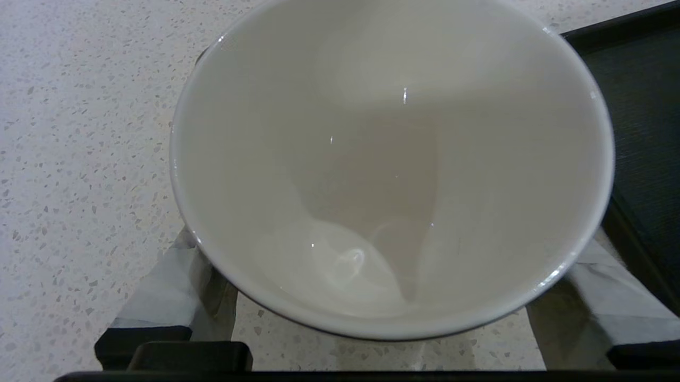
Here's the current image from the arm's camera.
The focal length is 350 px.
How far off is the point at x=27, y=188 from whoever took this picture, in cm? Leave out the unit. Answer: 20.5
What depth does the camera see the point at x=110, y=70 at, in cm? Leave out the unit. Answer: 23.9
Quick one: depth of the point at x=37, y=336, in cm? Leave out the unit. Answer: 16.6
Which is farther out, the point at x=633, y=144 or the point at x=82, y=242? Answer: point at x=82, y=242
How far from the camera would you say the point at x=30, y=314 is, in cm? Leave out the unit. Answer: 17.1
what's the real distance the point at x=61, y=297 to the point at x=27, y=188
Report lengths in cm. Leave out the unit. Answer: 7.9
Is the point at x=61, y=297 at less than 10 centimeters from the camera? Answer: No
